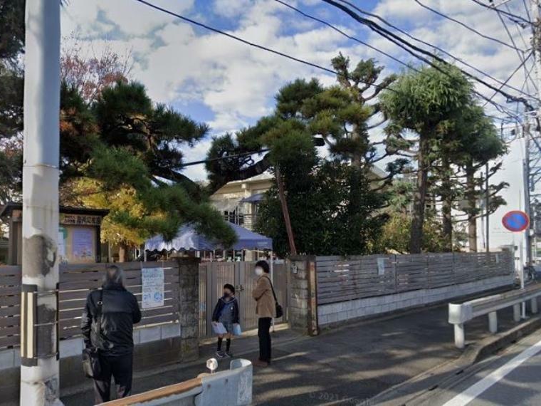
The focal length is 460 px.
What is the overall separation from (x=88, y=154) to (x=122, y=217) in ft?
5.15

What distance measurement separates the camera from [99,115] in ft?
26.7

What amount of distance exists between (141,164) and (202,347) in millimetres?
3534

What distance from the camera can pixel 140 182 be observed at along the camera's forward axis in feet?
21.3

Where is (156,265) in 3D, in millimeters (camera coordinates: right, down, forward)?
(-1721, 938, 7032)

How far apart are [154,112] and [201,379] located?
563 cm

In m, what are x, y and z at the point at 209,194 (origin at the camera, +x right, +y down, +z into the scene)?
(-1.26, -0.19, 9.67)

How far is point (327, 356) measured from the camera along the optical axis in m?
7.77

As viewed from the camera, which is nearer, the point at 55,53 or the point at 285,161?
the point at 55,53

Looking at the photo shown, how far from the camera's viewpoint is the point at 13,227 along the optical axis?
228 inches

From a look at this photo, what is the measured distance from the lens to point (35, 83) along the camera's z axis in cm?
362

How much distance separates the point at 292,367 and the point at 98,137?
4727 mm

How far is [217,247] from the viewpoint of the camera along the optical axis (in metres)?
8.81

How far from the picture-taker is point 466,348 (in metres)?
8.33

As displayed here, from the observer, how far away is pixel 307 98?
12.6 metres

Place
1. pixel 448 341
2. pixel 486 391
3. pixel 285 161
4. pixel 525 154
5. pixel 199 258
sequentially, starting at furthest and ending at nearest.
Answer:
pixel 525 154 > pixel 285 161 > pixel 448 341 > pixel 199 258 > pixel 486 391

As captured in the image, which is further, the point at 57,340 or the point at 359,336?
the point at 359,336

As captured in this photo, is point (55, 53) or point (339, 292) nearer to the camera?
point (55, 53)

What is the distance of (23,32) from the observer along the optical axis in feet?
22.1

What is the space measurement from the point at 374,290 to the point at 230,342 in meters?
4.61

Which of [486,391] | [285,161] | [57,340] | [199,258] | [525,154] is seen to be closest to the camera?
[57,340]

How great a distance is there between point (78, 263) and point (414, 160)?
14696 millimetres

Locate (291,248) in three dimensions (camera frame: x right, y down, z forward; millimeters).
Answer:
(519, 1133, 11469)
